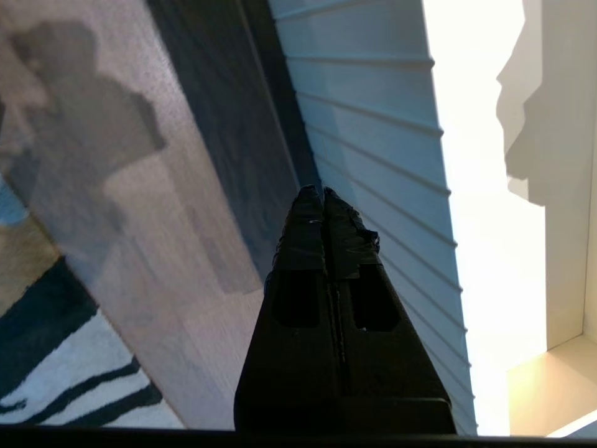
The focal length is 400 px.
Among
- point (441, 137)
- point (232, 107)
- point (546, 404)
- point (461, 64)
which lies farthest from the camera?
point (232, 107)

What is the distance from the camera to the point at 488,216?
1.002ft

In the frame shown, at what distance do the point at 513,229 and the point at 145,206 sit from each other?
0.42 metres

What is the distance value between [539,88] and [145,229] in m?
0.45

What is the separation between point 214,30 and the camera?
46.1cm

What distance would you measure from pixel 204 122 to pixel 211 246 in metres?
0.17

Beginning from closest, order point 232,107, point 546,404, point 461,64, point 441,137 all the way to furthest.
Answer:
1. point 441,137
2. point 461,64
3. point 546,404
4. point 232,107

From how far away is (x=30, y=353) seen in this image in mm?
523

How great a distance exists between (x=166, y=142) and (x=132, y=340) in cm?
29.2

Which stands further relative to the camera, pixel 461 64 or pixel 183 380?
pixel 183 380

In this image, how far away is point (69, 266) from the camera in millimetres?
505

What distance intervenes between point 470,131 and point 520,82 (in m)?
0.04

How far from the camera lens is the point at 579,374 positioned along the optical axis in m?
0.37

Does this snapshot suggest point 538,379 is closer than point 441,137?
No

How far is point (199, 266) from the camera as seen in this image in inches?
22.45

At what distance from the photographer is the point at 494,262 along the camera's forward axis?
326 millimetres

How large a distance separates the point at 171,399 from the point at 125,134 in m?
0.42

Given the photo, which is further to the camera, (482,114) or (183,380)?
(183,380)

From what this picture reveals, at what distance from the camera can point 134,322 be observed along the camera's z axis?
564mm

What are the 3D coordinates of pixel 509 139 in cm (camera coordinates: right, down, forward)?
(14.7, -5.9, 28.3)

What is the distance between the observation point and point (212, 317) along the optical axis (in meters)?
0.61

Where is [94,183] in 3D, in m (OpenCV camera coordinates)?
(-0.252, -0.050, 0.482)

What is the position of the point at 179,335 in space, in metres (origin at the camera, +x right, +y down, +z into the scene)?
(-0.181, 0.168, 0.598)
